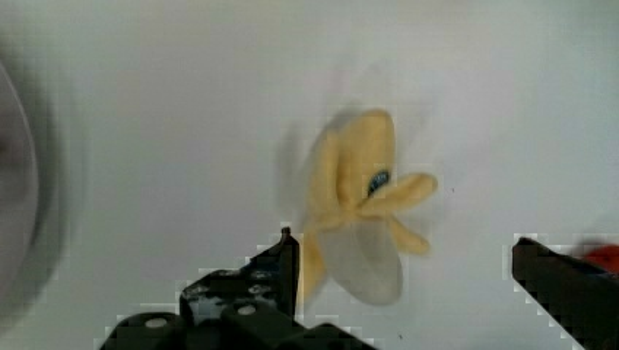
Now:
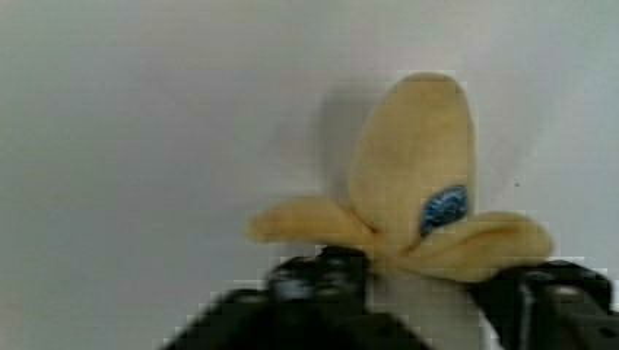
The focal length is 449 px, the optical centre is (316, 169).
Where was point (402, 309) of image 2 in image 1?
[356, 233]
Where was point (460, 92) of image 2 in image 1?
[386, 111]
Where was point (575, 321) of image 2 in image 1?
on the gripper
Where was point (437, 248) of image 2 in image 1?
[373, 197]
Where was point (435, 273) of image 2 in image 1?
[373, 211]
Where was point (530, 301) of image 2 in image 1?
on the gripper
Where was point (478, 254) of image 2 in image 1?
[395, 199]
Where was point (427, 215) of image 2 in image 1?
[368, 180]
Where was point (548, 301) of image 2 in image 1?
on the gripper
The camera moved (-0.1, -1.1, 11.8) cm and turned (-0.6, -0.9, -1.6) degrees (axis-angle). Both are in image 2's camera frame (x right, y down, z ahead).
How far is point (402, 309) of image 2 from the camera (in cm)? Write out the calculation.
Same point in image 1: (356, 233)
Lens distortion: small
With the camera's turn undone = (356, 233) rotated by (0.6, 0.9, 1.6) degrees = (361, 229)
Shift in y = 229 - 309 = -80 px
Pixels from centre = 229 - 169 = 60 px
Depth = (focal length · move down - pixels from centre · move ahead) / shift = (449 · (-1.1) - 60 · 11.8) / (-80) = (-493.9 - 708) / (-80) = -1201.9 / (-80) = 15.0 cm
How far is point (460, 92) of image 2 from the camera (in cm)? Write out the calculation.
Same point in image 1: (386, 111)
Lens distortion: small
With the camera's turn undone = (386, 111) rotated by (0.6, 0.9, 1.6) degrees = (395, 108)
Shift in x = 395 - 460 = -65 px
Pixels from centre = 395 - 316 = 79 px
Depth = (focal length · move right - pixels from centre · move ahead) / shift = (449 · (-0.1) - 79 · 11.8) / (-65) = (-44.9 - 932.2) / (-65) = -977.1 / (-65) = 15.0 cm
